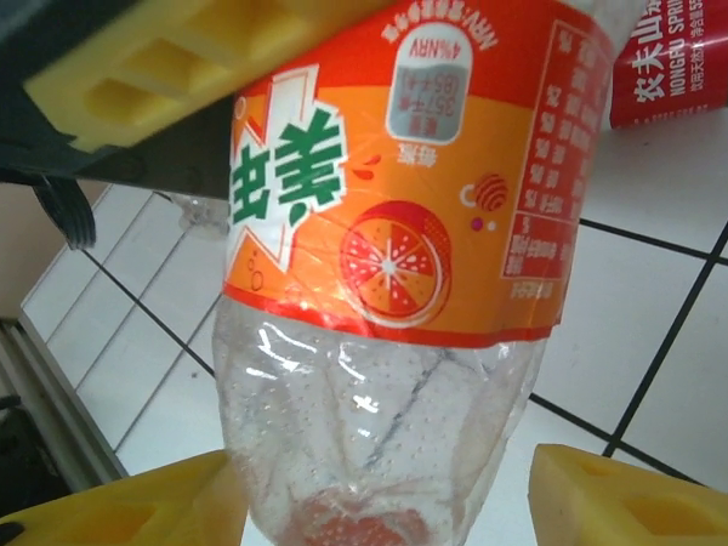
The horizontal and vertical correction to target the red label near (675, 69) is 13.8 cm right and 6.8 cm up.
The remaining forward travel before the fingers are even with the red label near (675, 69) is 18.0 cm.
In the plane perpendicular to the gripper's axis, the tool must move to align with the orange-label bottle near (410, 160) by 0.2 cm right and 6.1 cm up.
The depth of the orange-label bottle near (410, 160) is 5.7 cm.
